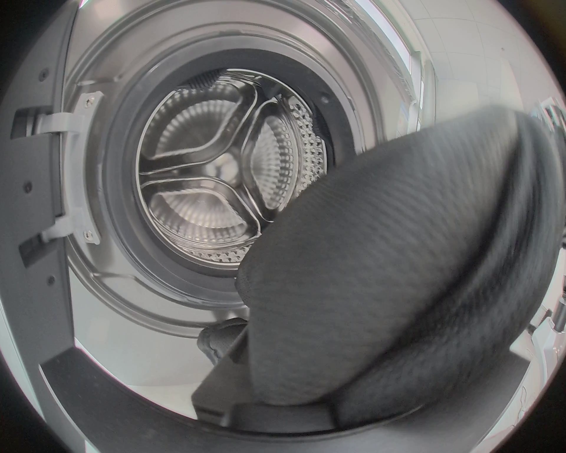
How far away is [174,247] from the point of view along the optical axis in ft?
0.624

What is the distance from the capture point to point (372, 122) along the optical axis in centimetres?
19.5

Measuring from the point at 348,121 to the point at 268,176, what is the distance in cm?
32.6

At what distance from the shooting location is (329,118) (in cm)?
18.6

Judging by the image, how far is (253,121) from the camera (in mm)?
367

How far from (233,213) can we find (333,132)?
0.348m

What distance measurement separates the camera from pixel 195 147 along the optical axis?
0.319 meters

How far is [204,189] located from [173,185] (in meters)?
0.083

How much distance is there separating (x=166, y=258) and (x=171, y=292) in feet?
0.143

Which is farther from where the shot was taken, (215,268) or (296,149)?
(296,149)

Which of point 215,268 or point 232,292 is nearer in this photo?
point 232,292

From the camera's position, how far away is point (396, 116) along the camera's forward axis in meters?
0.212

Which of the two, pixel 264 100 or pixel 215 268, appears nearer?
pixel 215 268

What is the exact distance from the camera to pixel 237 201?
0.434 meters

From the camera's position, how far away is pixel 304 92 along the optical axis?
167 millimetres

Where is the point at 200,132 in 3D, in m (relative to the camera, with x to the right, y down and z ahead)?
(-0.209, -0.233, 0.316)

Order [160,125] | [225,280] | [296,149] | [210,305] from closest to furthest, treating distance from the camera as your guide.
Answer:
[210,305]
[225,280]
[160,125]
[296,149]

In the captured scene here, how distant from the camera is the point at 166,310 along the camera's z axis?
144 millimetres

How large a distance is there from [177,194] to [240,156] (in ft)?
0.649

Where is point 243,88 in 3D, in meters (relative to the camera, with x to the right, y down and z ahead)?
(-0.113, -0.382, 0.326)

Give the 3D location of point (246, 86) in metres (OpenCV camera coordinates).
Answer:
(-0.104, -0.389, 0.327)

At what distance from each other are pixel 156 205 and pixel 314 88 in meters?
0.431

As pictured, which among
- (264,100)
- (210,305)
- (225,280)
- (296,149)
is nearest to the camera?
(210,305)
